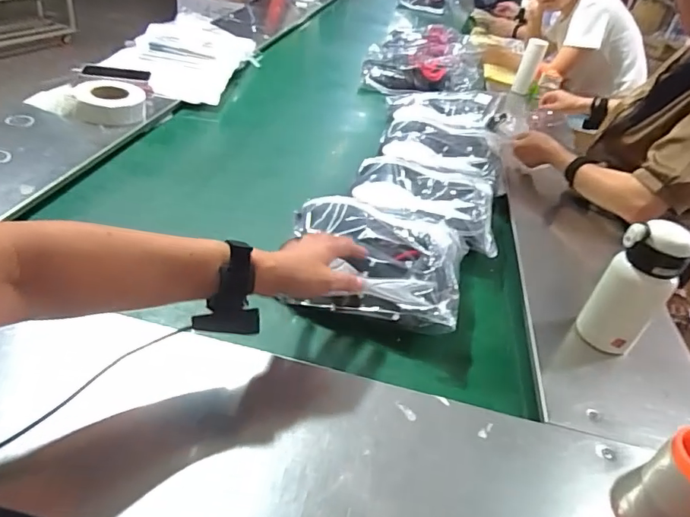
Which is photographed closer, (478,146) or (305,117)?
(478,146)

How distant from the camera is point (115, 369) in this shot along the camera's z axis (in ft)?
1.705

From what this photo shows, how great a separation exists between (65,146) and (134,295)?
635 millimetres

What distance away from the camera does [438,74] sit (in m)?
1.641

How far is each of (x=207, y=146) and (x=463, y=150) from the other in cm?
57.6

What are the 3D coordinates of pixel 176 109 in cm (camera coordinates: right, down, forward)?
(-40.7, -36.1, 120.3)

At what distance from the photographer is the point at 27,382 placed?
1.718ft

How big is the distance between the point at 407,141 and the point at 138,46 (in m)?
0.857

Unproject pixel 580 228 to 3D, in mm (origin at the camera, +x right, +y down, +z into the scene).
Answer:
(529, -67, 1117)

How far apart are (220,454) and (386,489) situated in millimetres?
170

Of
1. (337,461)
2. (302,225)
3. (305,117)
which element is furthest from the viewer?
(305,117)

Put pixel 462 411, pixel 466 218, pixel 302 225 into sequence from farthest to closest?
1. pixel 466 218
2. pixel 302 225
3. pixel 462 411

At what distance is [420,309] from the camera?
676mm

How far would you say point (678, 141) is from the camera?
3.095ft

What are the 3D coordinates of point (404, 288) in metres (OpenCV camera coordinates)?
(0.084, 0.042, 0.698)

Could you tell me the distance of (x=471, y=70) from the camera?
1.628 metres

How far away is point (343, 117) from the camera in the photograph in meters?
1.420

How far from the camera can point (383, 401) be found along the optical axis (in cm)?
58.3

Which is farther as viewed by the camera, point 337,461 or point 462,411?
point 462,411

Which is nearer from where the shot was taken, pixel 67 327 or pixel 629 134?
pixel 67 327

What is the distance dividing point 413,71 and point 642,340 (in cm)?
115.1

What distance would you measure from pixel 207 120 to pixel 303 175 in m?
0.326

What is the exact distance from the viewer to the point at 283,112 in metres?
1.394
